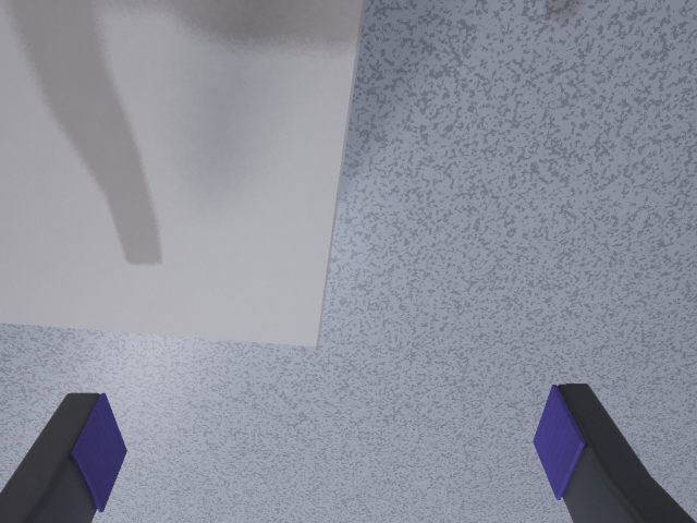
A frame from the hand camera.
Checking: how far is the spot at pixel (x=76, y=246) from my camera right now? Round it. Don't use digits.

fourteen centimetres

How far does the camera sit from the spot at pixel (x=438, y=122)? Round it. Don't use digits.

twenty centimetres

How far is the spot at pixel (x=400, y=511) away from the spot at pixel (x=431, y=70)? Round it. Don't use digits.

thirty-four centimetres

The spot at pixel (x=246, y=271) — depth? Round it. Don't use digits.

fifteen centimetres

What's the length of the vector from the spot at pixel (x=93, y=161) to the spot at pixel (x=573, y=72)? Round it. Don't use digits.

seventeen centimetres

What's the camera's distance to the spot at pixel (x=400, y=511)? Round it. Don't use digits.

thirty-nine centimetres

Check: the spot at pixel (x=431, y=70) nearer than 8 centimetres to camera? (yes/no)

no

